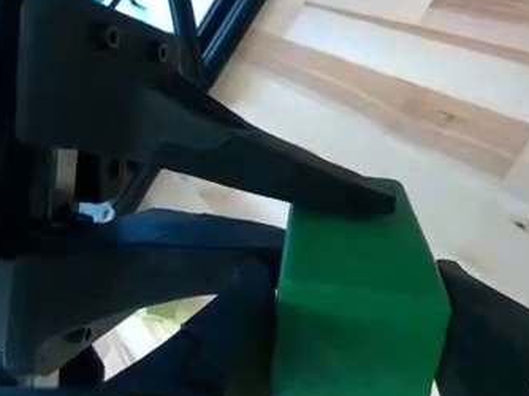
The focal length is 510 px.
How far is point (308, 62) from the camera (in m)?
0.472
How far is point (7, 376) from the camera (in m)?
0.128
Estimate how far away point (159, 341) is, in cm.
46.5
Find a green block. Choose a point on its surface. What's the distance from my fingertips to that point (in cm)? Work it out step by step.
Where the fingertips would meet: at (347, 289), depth ≈ 11.0 cm
Green block: at (363, 303), depth ≈ 8.7 cm
Forward = object depth - fingertip depth = 8.7 - 11.0 = -2.3 cm
Right of the fingertips ≈ 0.1 cm
Down from the fingertips ≈ -0.2 cm
Total distance = √(forward² + right² + down²) = √((-2.3)² + 0.1² + (-0.2)²) = 2.3 cm
